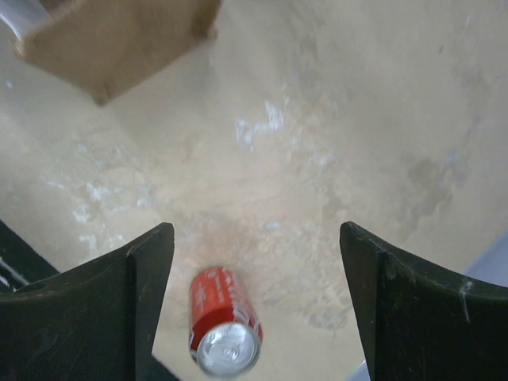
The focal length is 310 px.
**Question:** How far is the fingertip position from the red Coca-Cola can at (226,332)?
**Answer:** Distance from the claw tips to the red Coca-Cola can at (226,332) is estimated at 14.5 centimeters.

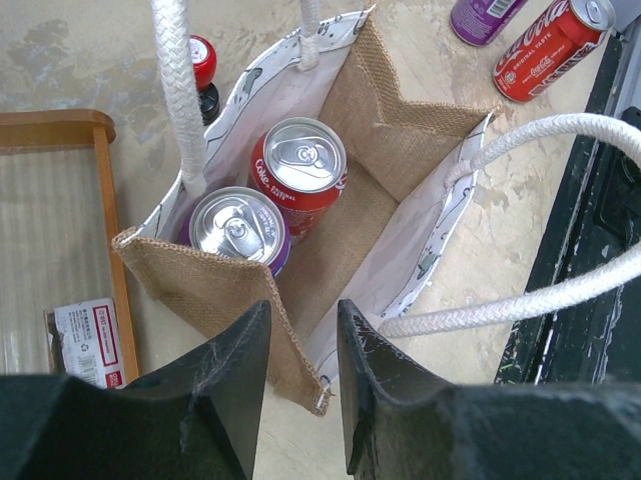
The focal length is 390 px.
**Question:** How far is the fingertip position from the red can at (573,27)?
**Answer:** Distance from the claw tips to the red can at (573,27) is estimated at 41.1 centimeters.

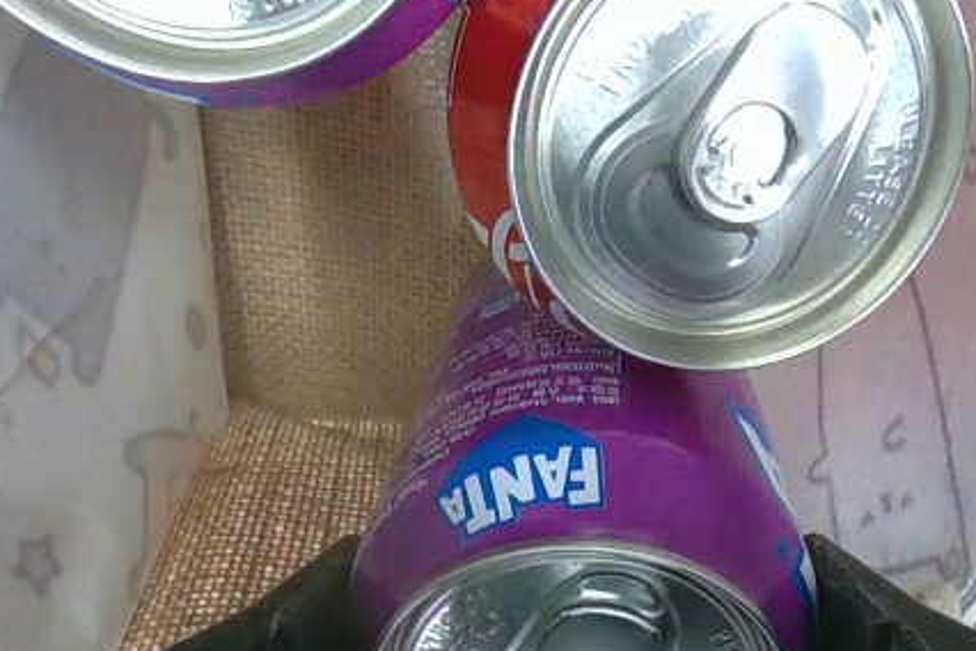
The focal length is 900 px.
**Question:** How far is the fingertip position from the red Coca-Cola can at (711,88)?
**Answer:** Distance from the claw tips to the red Coca-Cola can at (711,88) is estimated at 7.7 centimeters.

